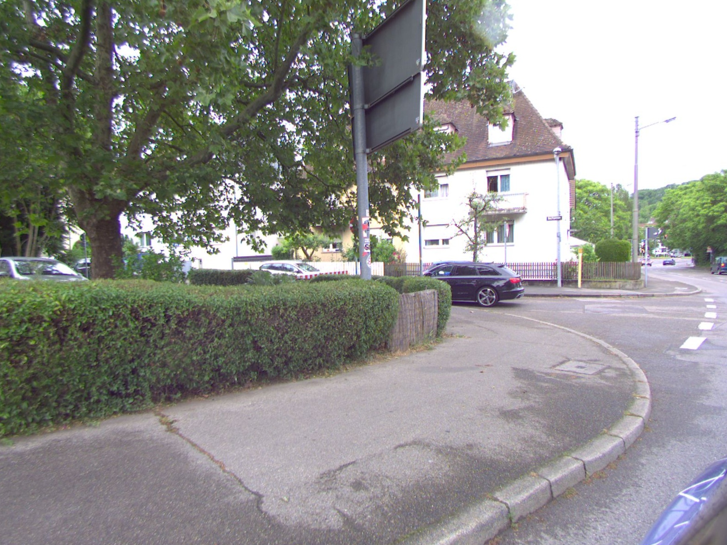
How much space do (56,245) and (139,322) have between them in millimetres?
21020

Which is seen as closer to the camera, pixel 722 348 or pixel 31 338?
pixel 31 338

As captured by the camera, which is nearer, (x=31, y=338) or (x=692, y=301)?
(x=31, y=338)

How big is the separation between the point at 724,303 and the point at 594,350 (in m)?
12.3

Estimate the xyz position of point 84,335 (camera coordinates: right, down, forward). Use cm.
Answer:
(-217, 48, 340)

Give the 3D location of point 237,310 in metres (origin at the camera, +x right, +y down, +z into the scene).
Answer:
(-1.22, 0.35, 4.33)

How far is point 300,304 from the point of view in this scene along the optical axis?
4891 mm

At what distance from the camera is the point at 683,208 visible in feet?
243

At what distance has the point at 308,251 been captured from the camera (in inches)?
1278

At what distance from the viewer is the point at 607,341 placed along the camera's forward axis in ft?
28.0

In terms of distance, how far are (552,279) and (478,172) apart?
805cm

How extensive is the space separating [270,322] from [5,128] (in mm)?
4198

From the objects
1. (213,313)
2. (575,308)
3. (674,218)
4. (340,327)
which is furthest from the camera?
(674,218)

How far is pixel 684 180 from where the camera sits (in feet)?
248

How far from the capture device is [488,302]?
15.6 metres

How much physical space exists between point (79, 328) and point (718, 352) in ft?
31.0

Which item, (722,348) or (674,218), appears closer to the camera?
(722,348)

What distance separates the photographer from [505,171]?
26.7 metres

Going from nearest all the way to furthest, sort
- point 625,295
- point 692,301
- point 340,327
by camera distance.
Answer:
point 340,327 < point 692,301 < point 625,295

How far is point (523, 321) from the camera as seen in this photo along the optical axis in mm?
10760

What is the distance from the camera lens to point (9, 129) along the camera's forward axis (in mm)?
5388

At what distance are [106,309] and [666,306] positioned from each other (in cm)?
1645

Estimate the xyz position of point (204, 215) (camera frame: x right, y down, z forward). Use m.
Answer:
(-4.31, -1.49, 12.05)
